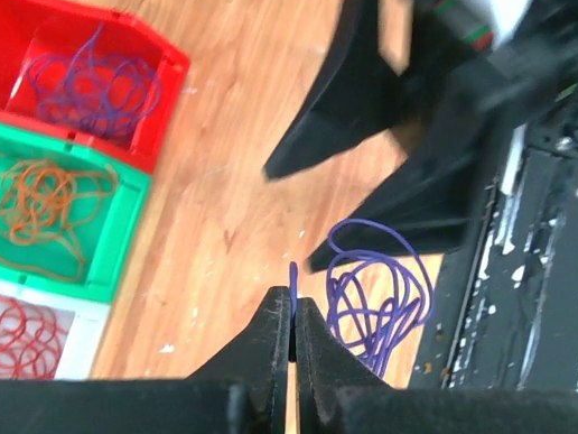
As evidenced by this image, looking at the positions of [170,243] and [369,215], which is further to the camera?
[170,243]

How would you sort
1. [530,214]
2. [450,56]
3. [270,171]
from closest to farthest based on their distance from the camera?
1. [450,56]
2. [270,171]
3. [530,214]

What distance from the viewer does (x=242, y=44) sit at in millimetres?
503

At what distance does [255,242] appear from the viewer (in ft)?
1.534

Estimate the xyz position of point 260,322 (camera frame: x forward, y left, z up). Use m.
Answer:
(0.112, 0.007, -0.025)

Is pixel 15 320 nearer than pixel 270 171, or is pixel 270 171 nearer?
pixel 270 171

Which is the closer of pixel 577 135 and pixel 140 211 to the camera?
pixel 140 211

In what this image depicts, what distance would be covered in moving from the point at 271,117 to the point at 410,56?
0.260m

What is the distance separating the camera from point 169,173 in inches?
18.82

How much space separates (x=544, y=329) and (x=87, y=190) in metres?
0.459

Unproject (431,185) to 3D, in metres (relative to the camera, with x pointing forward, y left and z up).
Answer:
(0.212, -0.063, 0.014)

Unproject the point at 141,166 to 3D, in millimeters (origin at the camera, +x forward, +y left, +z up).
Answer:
(438, 132, 45)

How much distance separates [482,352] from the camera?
17.85 inches

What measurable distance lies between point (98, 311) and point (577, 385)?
1.468 ft

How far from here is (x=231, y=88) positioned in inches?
19.46

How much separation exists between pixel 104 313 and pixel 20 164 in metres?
0.152

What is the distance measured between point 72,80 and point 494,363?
0.497 metres

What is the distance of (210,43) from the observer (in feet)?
1.648

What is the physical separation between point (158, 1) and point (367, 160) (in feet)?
0.891

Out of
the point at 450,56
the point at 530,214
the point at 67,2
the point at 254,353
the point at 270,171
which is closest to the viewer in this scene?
the point at 254,353

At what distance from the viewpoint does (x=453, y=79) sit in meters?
0.181

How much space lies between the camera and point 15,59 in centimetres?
47.9

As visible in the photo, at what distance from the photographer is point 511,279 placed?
0.465 m
